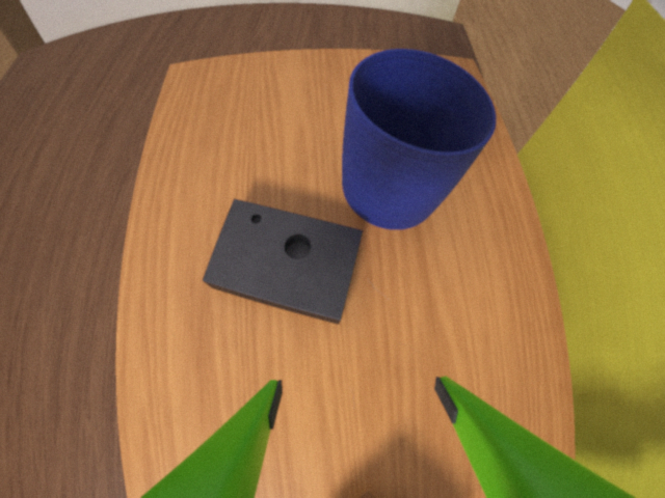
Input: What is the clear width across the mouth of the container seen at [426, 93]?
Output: Roughly 0.10m.
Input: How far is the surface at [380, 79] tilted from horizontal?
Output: Roughly 90°.
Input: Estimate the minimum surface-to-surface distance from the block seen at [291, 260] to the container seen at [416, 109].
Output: Roughly 0.02m.
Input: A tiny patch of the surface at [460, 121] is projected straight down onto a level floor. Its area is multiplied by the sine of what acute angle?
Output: Roughly 1°.
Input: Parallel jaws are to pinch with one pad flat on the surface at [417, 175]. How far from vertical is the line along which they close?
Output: Roughly 90°.
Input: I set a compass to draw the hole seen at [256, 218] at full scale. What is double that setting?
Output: Roughly 0.01m.
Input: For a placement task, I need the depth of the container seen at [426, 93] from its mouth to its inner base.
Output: Roughly 0.11m.
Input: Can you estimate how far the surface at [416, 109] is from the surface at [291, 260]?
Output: Roughly 0.17m.
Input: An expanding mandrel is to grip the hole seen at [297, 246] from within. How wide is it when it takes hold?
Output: Roughly 0.02m.
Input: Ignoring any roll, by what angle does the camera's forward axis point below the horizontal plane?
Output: Roughly 70°.
